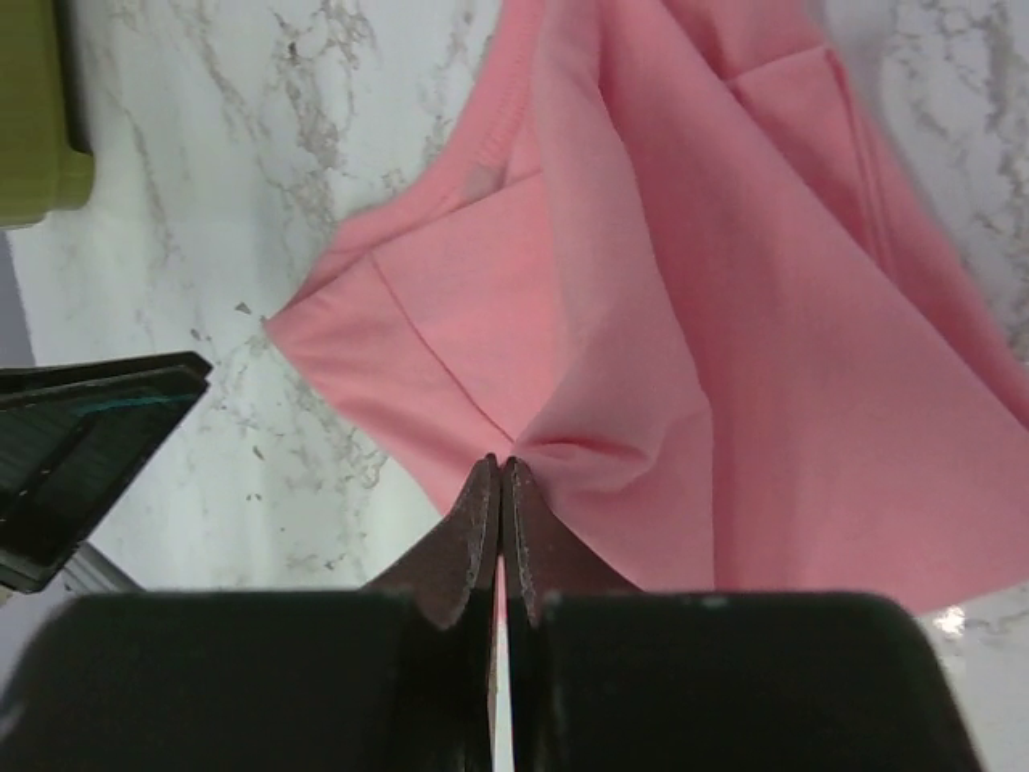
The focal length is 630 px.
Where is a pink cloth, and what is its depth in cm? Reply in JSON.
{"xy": [666, 280], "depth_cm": 19.2}
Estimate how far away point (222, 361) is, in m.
0.38
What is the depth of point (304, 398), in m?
0.34
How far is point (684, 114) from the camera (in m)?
0.18
